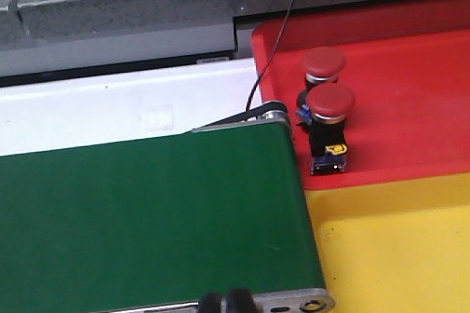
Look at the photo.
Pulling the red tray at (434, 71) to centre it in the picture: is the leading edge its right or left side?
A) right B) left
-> B) left
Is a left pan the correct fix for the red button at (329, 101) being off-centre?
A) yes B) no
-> B) no
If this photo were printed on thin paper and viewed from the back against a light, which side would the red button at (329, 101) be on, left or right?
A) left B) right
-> A) left
